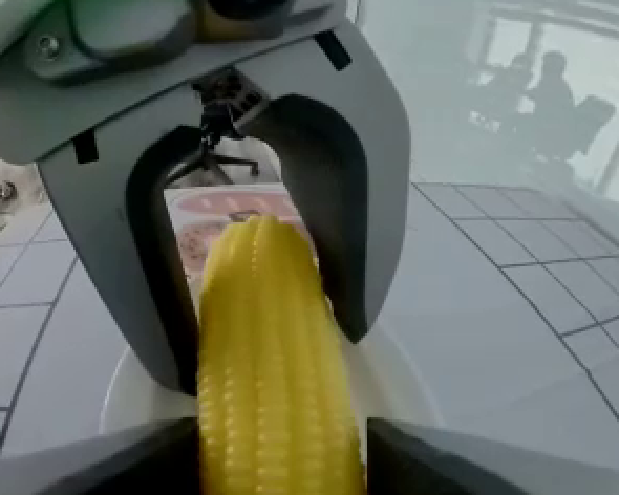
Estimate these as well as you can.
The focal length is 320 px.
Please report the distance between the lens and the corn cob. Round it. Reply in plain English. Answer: The image puts the corn cob at a depth of 3in.
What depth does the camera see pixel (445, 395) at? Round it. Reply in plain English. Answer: The image puts pixel (445, 395) at a depth of 5in.
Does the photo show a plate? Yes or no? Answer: Yes.
